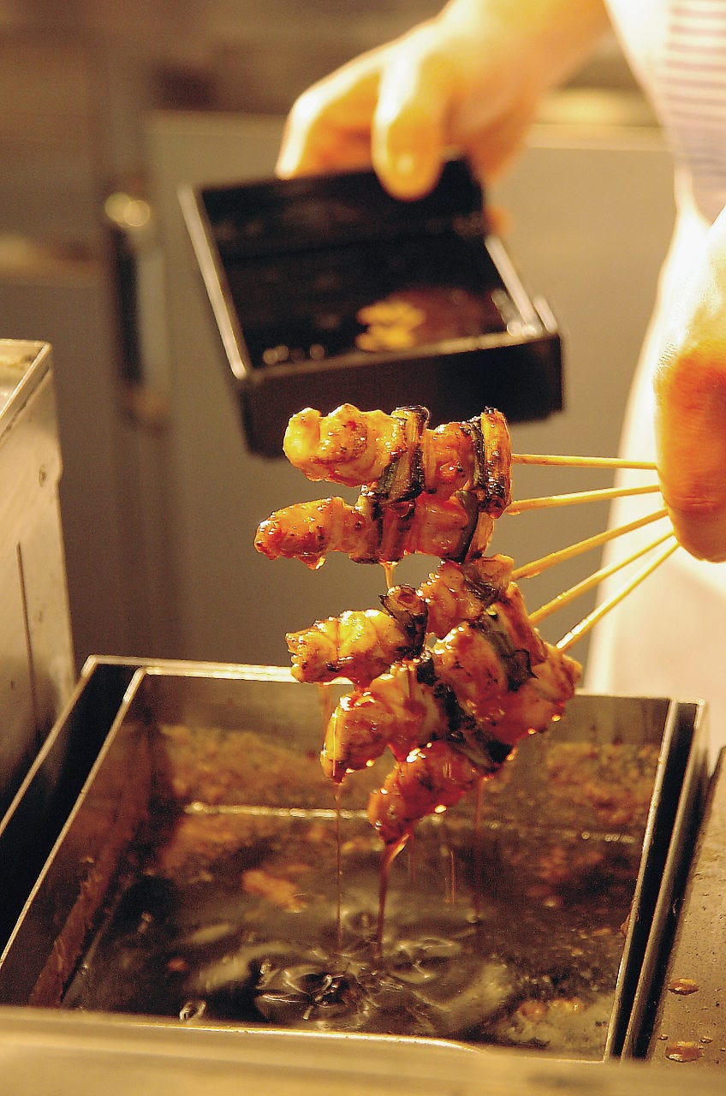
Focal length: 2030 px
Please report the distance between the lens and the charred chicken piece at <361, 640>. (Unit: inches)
24.9 inches or so.
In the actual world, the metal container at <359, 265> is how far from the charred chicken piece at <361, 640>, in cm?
Straight line: 45.9 centimetres.
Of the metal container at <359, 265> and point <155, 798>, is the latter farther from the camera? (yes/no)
No.
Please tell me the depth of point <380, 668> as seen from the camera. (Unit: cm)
I'd say 63.7 centimetres.
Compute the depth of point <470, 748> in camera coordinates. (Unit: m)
0.652 metres, roughly.
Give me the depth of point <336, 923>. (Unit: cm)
It's about 69.4 centimetres away.
